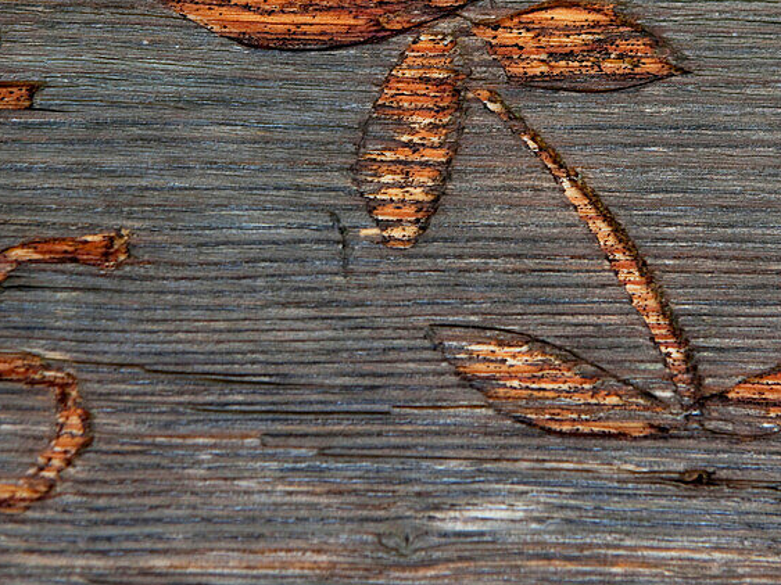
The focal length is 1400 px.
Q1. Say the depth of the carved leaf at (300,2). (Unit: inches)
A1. 11.6

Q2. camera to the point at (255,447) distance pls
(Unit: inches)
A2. 10.4

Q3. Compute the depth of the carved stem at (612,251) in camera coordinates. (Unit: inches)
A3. 10.9

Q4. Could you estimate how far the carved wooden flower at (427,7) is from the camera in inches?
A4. 11.6

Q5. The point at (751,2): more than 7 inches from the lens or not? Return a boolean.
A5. true

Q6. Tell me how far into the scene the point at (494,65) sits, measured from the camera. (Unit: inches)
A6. 11.4

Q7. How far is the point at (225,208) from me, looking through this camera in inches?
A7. 11.0

